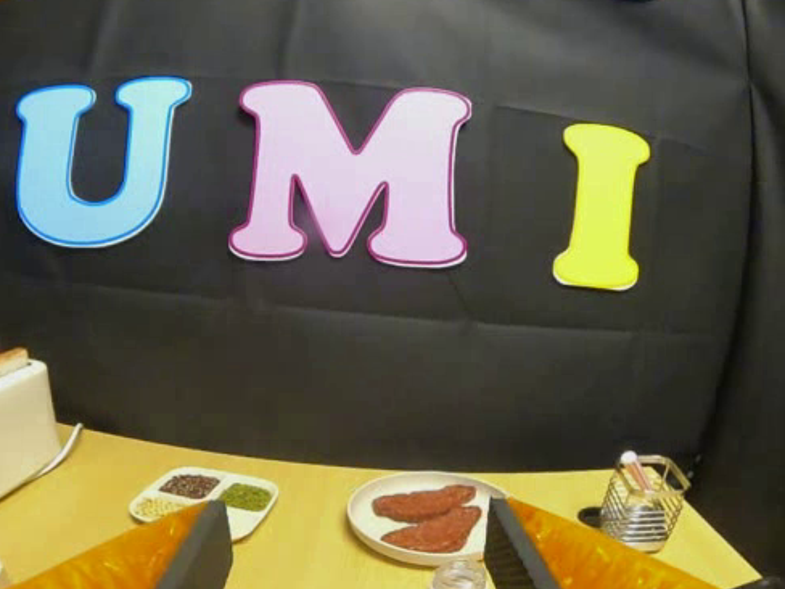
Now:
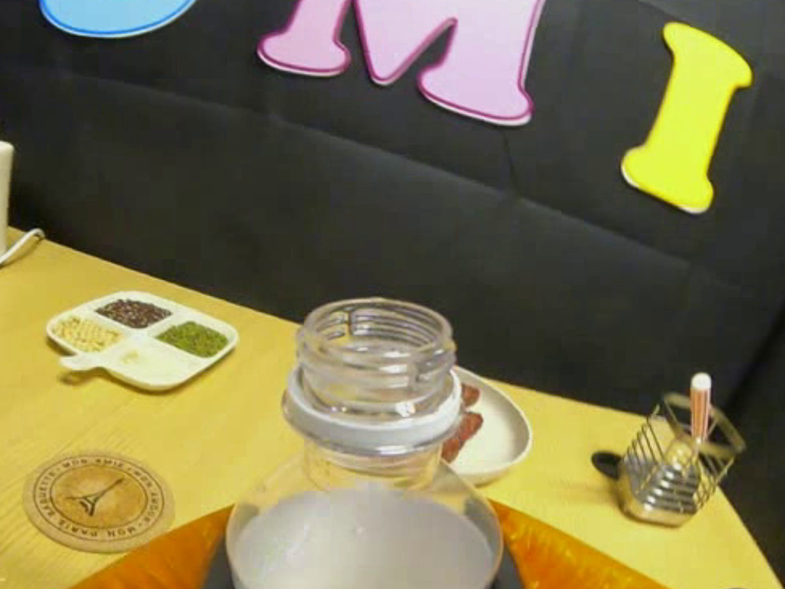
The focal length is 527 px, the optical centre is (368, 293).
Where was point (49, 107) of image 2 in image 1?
[57, 314]
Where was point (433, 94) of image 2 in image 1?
[382, 255]
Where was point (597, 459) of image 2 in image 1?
[582, 514]
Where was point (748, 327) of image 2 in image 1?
[702, 363]
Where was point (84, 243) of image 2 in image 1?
[121, 428]
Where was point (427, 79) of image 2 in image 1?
[374, 243]
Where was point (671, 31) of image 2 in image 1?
[571, 134]
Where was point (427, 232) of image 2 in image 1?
[406, 367]
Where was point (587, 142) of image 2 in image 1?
[519, 259]
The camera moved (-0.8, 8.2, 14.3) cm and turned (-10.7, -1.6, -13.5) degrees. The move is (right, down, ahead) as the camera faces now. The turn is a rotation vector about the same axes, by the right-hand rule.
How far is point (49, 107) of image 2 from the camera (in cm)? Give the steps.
In image 1: (57, 314)
Lens distortion: too large to triangulate
Depth: about 62.6 cm
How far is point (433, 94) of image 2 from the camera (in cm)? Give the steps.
In image 1: (382, 255)
Lens distortion: too large to triangulate
Depth: about 60.7 cm
